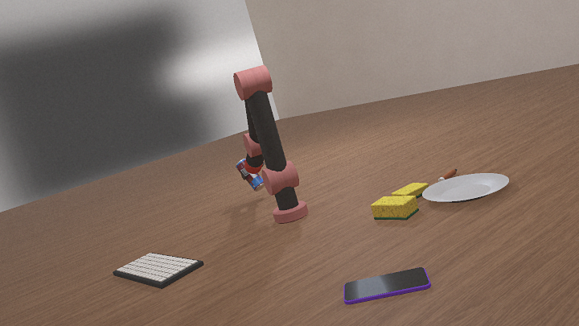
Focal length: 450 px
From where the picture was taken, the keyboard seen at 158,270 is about 1.19 m away.
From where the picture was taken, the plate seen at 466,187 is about 1.17 m away.
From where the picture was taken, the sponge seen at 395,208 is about 1.09 m away.
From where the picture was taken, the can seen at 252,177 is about 1.74 m away.
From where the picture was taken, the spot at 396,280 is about 0.78 m away.
